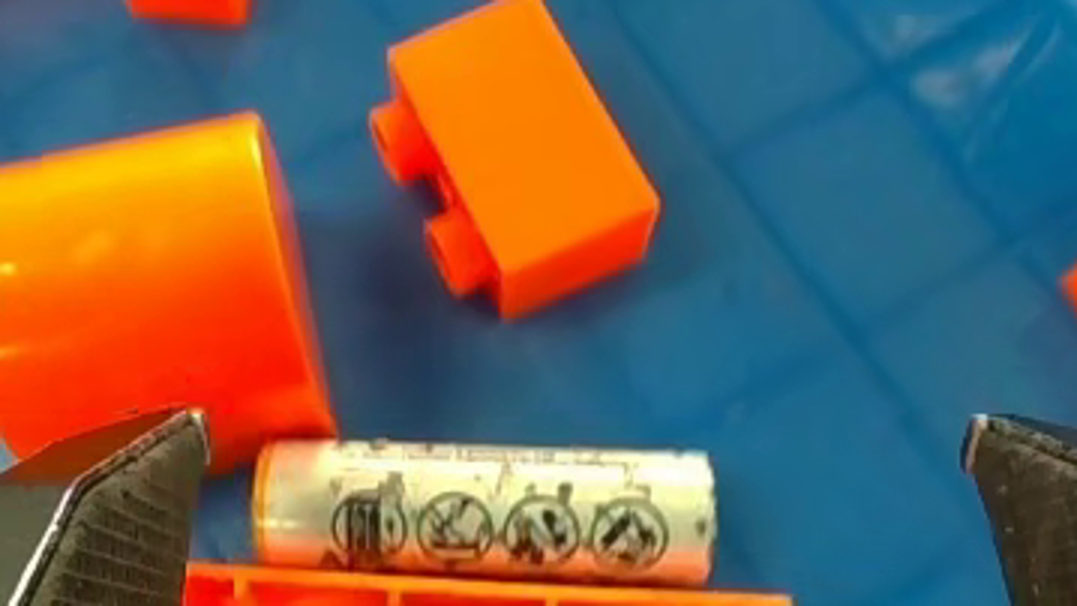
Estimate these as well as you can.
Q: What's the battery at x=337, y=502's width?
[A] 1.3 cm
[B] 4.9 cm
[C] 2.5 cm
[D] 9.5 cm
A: [A] 1.3 cm
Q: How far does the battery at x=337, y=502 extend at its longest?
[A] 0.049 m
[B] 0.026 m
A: [A] 0.049 m
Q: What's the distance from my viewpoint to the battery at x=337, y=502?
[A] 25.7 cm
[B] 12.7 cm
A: [B] 12.7 cm
